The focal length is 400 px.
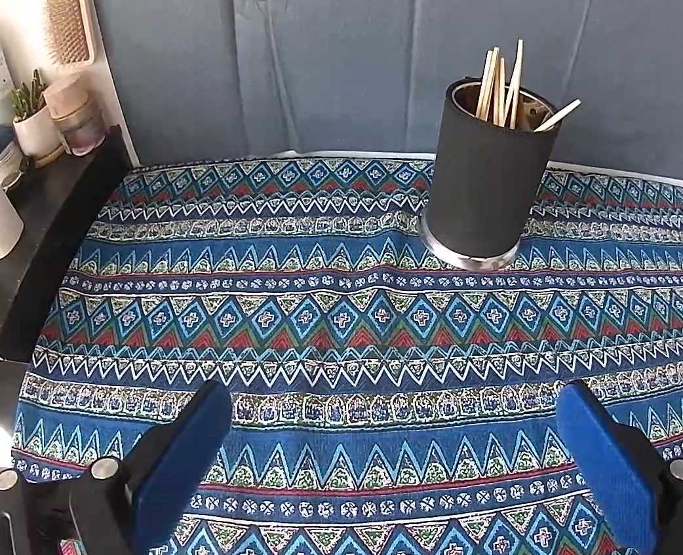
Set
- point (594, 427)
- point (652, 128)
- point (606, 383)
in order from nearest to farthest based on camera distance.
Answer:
1. point (594, 427)
2. point (606, 383)
3. point (652, 128)

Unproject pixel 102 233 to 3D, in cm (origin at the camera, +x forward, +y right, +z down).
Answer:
(43.9, -30.0, -5.2)

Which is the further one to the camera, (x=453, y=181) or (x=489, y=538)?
(x=453, y=181)

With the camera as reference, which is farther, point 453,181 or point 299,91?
point 299,91

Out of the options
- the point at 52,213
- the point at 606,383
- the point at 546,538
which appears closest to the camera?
the point at 546,538

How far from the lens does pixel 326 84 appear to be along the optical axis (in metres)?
0.445

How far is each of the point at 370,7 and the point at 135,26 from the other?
285mm

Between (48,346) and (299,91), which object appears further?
(299,91)

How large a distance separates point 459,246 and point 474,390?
0.150 metres

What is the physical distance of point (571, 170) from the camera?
51.6cm

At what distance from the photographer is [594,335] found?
34.8 cm

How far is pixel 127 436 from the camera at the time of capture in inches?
11.67

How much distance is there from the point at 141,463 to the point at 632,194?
2.135 ft

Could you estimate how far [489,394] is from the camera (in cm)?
31.8

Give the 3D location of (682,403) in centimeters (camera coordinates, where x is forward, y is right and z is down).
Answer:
(28.8, 34.3, 13.4)

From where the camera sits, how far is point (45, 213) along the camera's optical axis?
0.376m

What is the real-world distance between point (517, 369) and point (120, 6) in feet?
1.933

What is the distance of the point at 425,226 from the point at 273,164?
0.218m

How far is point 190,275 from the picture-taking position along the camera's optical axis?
1.332ft

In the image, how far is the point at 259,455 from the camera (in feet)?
0.960

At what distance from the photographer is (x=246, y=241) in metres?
0.435

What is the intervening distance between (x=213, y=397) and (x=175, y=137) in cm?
50.2

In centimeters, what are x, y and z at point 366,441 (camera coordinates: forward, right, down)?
(29.9, 1.7, 12.9)
